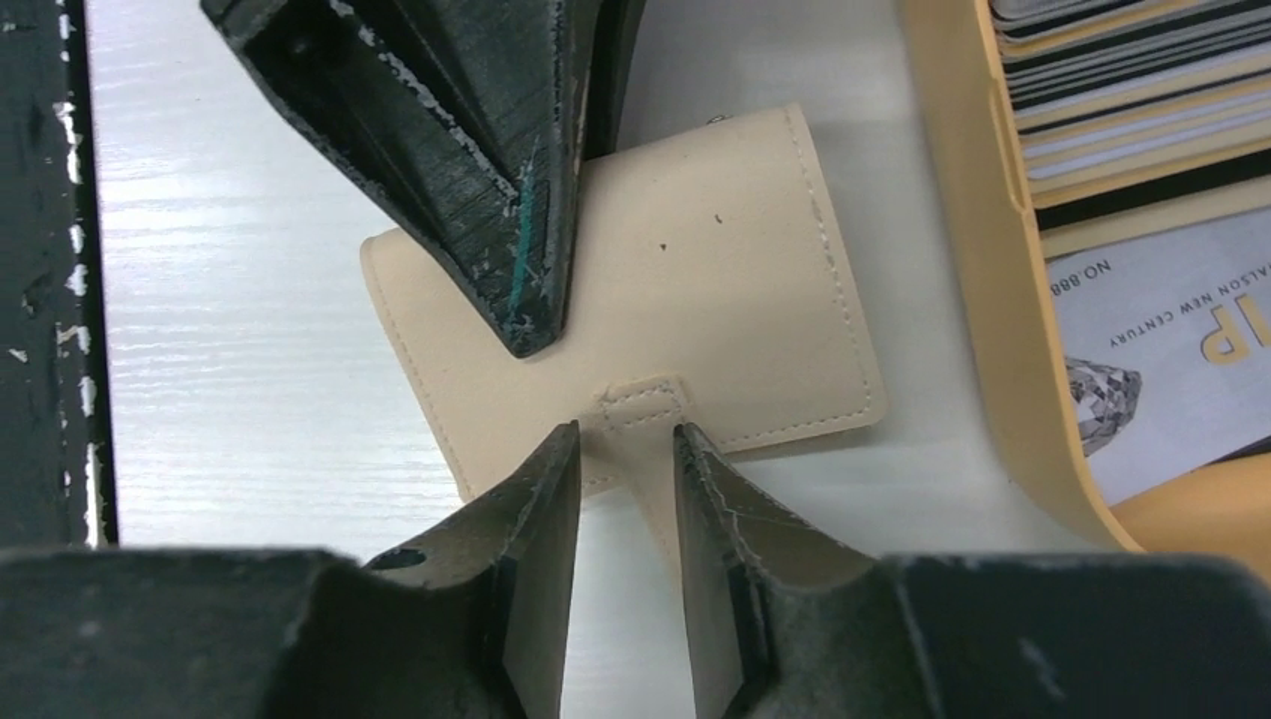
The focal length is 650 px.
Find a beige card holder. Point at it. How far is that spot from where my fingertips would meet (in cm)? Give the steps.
Where the fingertips would meet: pixel (625, 434), depth ≈ 15.0 cm
Beige card holder: pixel (717, 337), depth ≈ 14.2 cm
Forward = object depth - fingertip depth = 14.2 - 15.0 = -0.8 cm
Right of the fingertips ≈ 2.0 cm
Down from the fingertips ≈ -2.2 cm
Total distance = √(forward² + right² + down²) = √((-0.8)² + 2.0² + (-2.2)²) = 3.1 cm
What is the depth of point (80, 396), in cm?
18.9
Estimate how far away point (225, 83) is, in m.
0.183
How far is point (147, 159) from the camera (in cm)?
18.6
